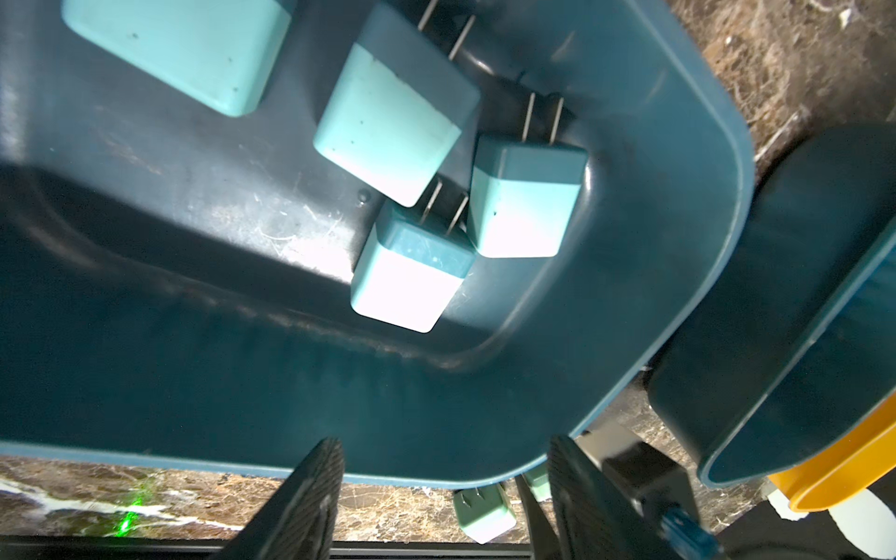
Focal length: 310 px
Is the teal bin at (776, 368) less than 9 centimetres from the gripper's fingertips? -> No.
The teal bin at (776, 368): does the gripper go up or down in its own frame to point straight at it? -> Down.
